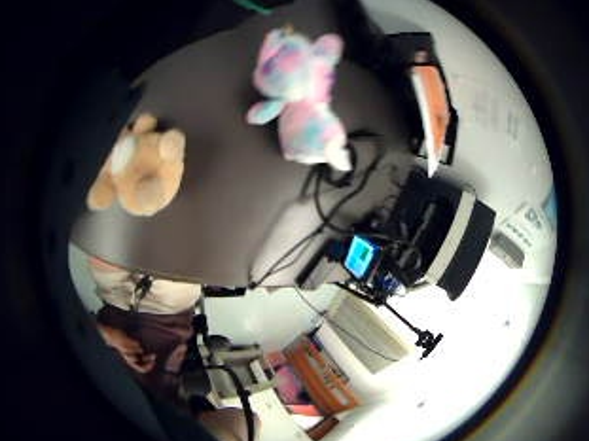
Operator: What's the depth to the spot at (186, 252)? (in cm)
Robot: About 17.9 cm.
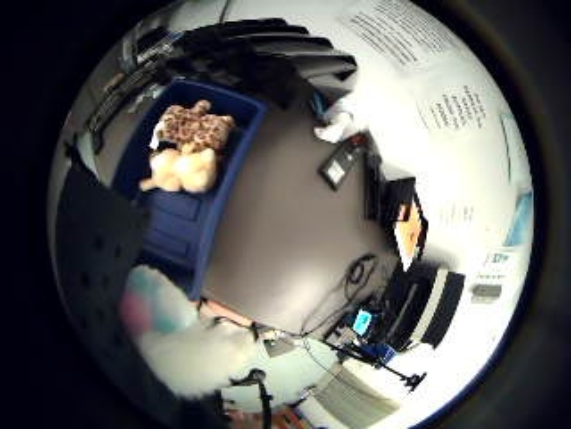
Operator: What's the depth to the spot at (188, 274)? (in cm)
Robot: About 21.1 cm.
